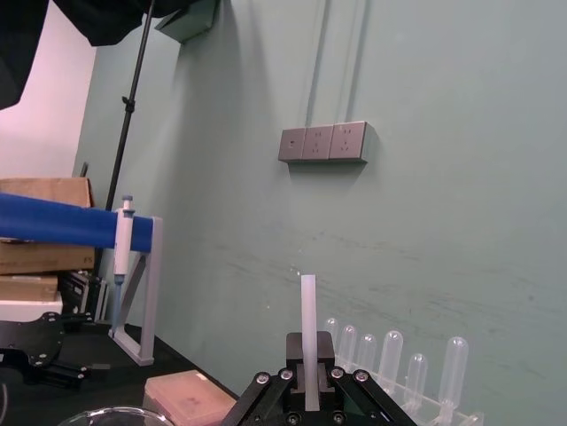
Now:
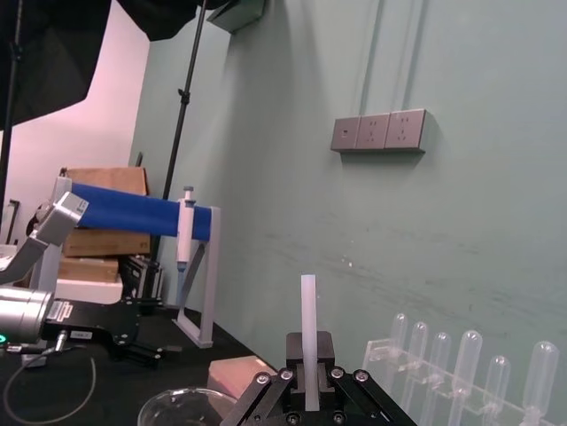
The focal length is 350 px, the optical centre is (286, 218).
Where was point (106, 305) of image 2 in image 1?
[24, 323]
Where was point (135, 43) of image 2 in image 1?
[79, 50]
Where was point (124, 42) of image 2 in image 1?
[67, 49]
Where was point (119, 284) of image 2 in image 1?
[58, 302]
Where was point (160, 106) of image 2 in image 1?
[107, 115]
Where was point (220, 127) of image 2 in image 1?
[169, 137]
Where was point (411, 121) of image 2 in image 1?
[353, 132]
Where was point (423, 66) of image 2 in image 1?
[364, 81]
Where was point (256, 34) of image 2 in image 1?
[205, 45]
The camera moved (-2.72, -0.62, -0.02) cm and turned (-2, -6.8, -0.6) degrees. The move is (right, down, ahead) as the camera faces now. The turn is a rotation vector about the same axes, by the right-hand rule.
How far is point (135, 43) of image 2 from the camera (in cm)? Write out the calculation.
In image 1: (79, 50)
Lens distortion: small
Without the rotation = (79, 50) rotated by (2, 6.8, 0.6) degrees = (130, 43)
Shift in x = 130 − 135 = -5 px, too small to triangulate
Estimated depth ≈ 234.2 cm
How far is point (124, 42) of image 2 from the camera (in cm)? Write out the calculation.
In image 1: (67, 49)
Lens distortion: small
Without the rotation = (67, 49) rotated by (2, 6.8, 0.6) degrees = (120, 43)
Shift in x = 120 − 124 = -4 px, too small to triangulate
Estimated depth ≈ 230.2 cm
